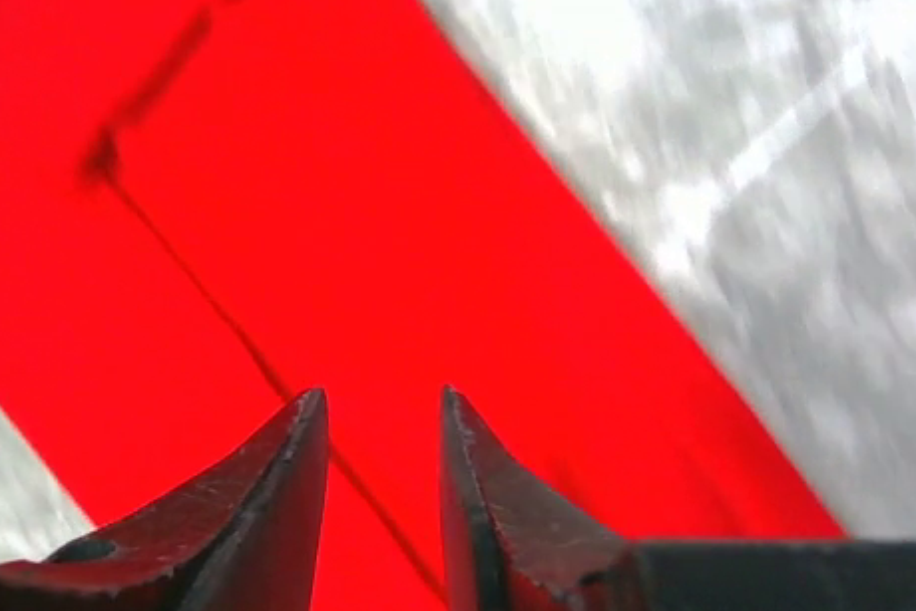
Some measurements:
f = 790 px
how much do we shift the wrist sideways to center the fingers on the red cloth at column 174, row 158 Left by 3.1 in.
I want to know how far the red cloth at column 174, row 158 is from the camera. 10.8 in.
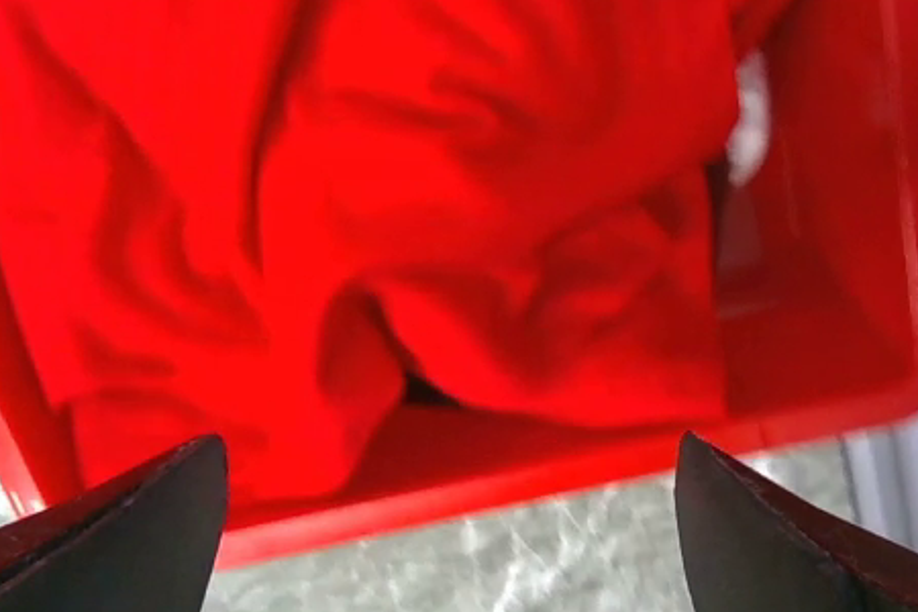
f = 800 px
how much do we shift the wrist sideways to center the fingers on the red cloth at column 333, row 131 Left by 1.3 in.
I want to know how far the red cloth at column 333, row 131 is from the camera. 8.3 in.
